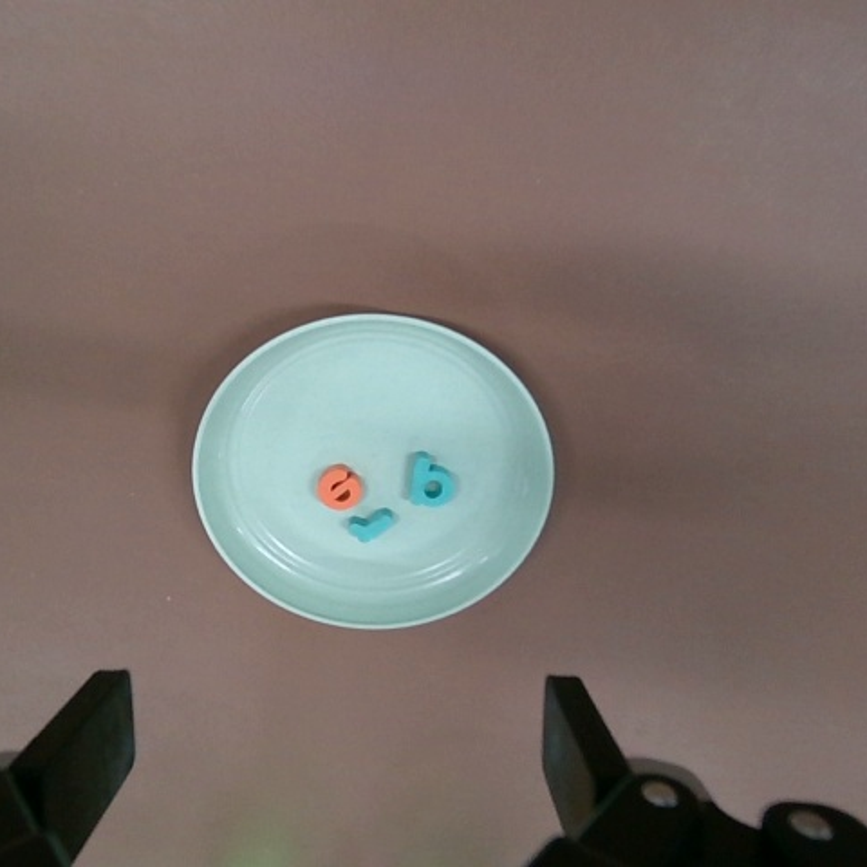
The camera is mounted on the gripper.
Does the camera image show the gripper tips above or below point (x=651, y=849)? In the camera image, the gripper tips are above point (x=651, y=849).
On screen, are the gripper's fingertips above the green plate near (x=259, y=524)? No.
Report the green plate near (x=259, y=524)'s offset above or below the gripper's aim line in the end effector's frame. Move the gripper 2.3 cm down.
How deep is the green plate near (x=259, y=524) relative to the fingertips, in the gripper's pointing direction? Around 25.5 cm to go.
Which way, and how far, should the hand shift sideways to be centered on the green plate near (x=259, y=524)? That's 6.6 cm to the left.
